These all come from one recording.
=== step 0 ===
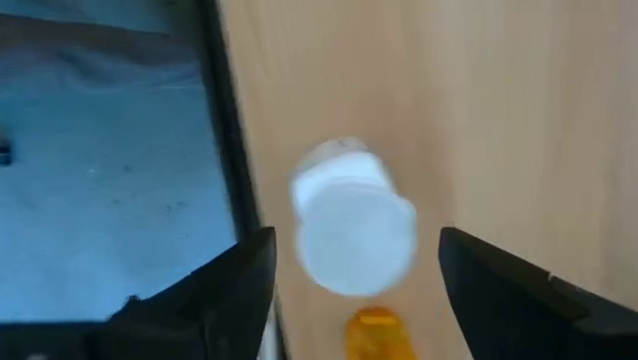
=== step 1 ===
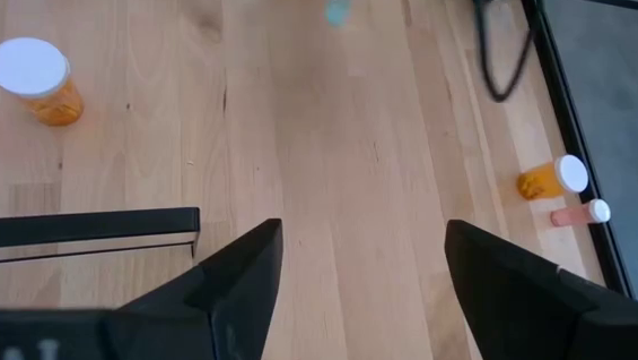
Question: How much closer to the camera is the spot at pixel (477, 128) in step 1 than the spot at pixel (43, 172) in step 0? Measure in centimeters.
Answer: 61.6 centimeters

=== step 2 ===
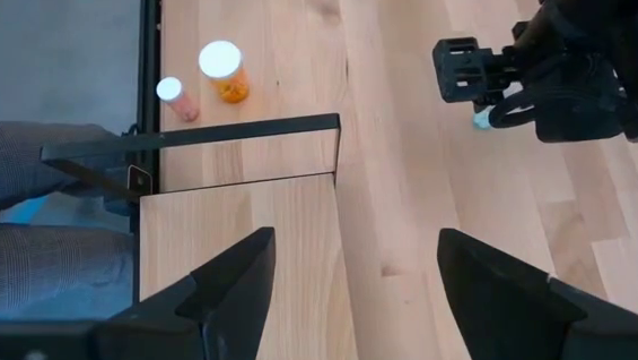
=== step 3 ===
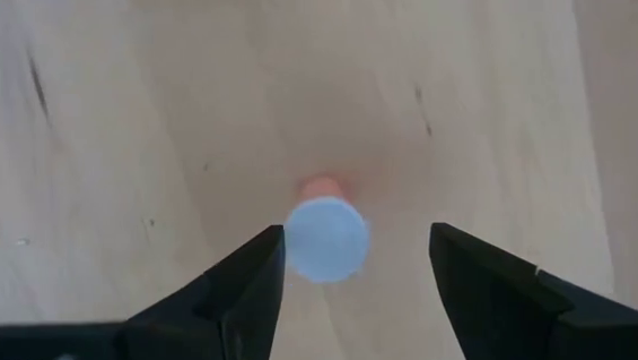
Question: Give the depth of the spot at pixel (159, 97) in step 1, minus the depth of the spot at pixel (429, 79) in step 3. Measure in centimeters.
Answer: 19.5 centimeters

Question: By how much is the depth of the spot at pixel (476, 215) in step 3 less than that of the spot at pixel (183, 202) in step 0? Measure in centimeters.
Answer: 94.4 centimeters

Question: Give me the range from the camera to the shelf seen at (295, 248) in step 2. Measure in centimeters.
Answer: 36.0 centimeters

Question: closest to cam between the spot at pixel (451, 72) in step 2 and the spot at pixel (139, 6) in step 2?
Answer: the spot at pixel (451, 72) in step 2

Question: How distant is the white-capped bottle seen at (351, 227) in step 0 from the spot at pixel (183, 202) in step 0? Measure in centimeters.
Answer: 108.1 centimeters

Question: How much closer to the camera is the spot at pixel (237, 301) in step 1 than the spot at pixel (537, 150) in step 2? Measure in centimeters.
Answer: 35.2 centimeters

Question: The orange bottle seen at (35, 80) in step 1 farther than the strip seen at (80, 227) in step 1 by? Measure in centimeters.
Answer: 11.5 centimeters

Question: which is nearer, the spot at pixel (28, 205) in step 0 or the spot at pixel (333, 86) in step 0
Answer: the spot at pixel (333, 86) in step 0

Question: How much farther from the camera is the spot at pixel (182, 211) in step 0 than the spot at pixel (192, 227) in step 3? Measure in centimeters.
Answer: 94.3 centimeters

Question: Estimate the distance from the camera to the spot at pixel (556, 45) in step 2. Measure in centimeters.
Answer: 25.3 centimeters

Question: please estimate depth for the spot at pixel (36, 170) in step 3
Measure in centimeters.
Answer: 17.7 centimeters

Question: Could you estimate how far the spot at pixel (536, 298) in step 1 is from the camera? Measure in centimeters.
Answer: 6.6 centimeters

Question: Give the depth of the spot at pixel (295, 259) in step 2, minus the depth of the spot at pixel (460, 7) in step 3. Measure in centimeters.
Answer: 20.1 centimeters

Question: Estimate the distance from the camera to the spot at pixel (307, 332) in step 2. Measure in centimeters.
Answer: 34.0 centimeters

